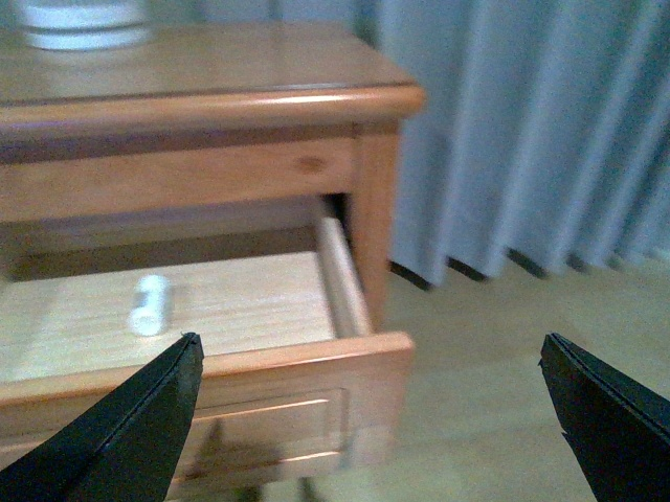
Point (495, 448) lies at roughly 24 in from the camera.
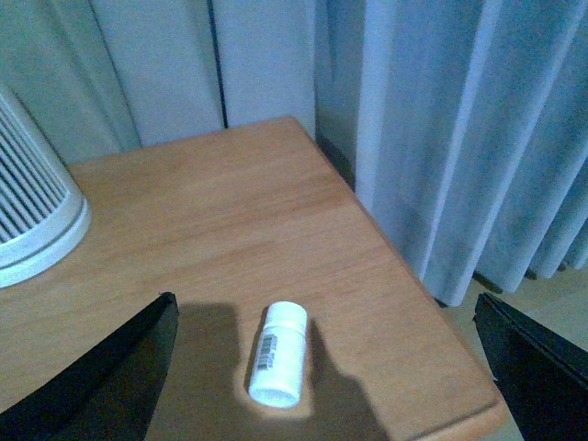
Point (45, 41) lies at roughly 13 in from the camera.
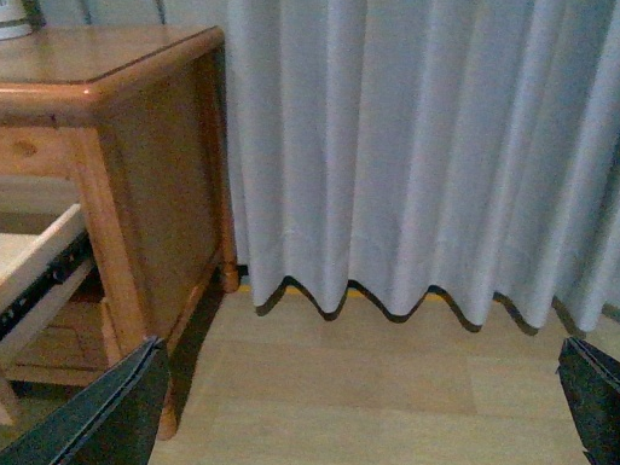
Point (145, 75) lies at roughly 20 in from the camera.
